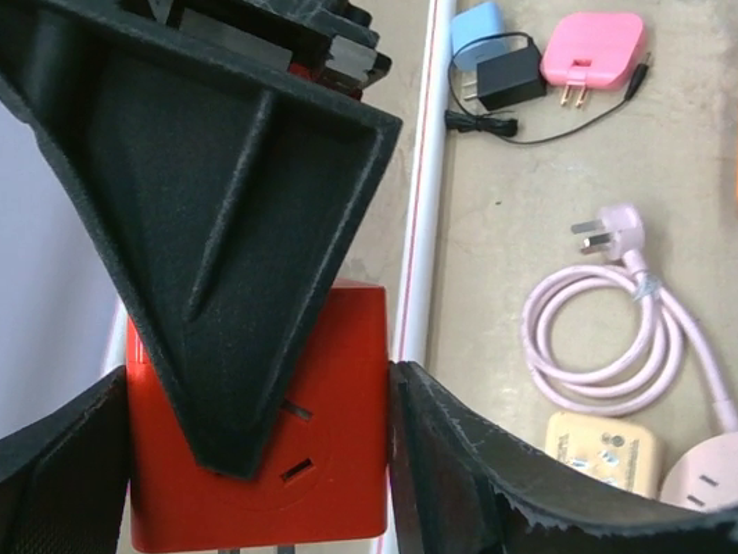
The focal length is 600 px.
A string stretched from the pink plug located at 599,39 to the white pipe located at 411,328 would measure two hundred fifty-eight millimetres.
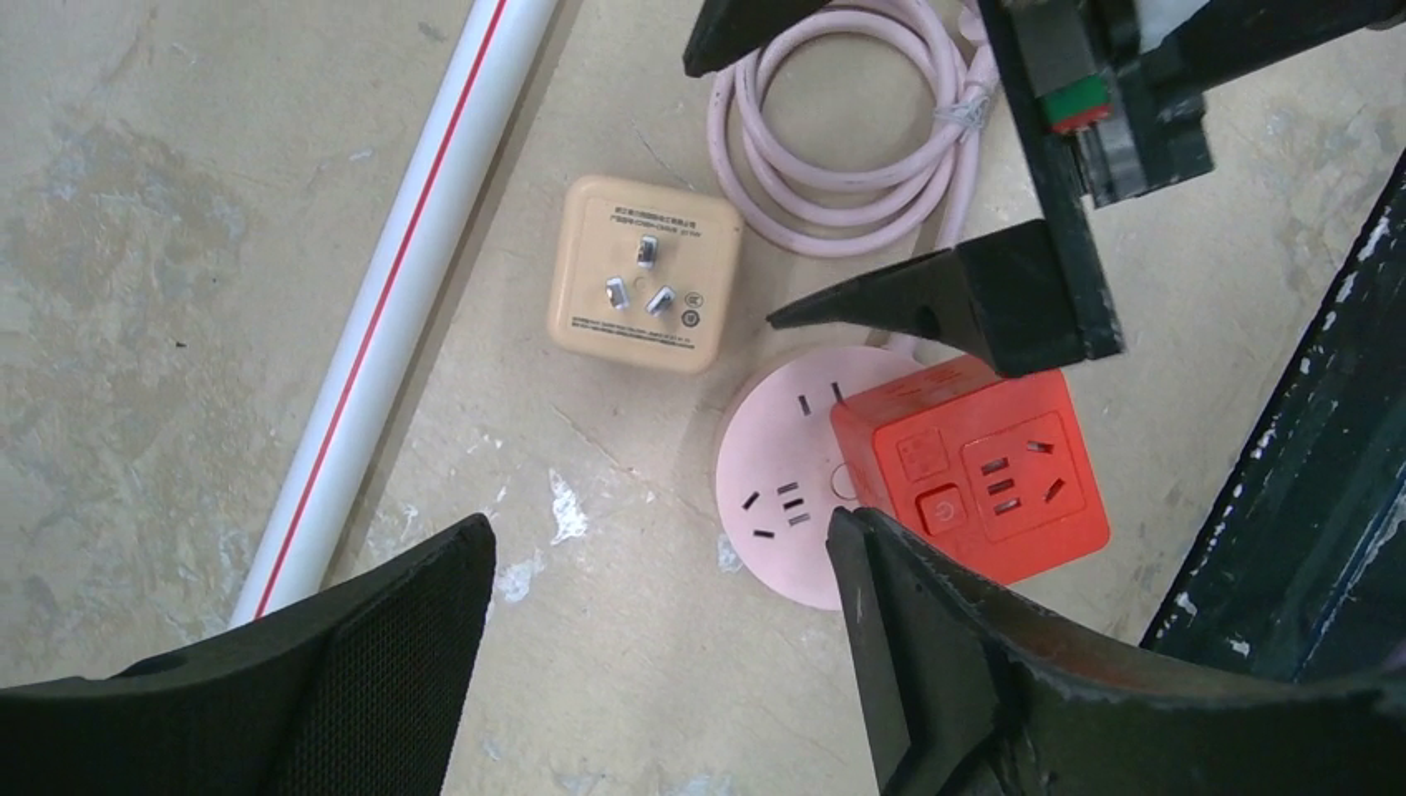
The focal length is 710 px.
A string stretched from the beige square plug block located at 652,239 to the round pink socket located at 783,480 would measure one hundred millimetres.
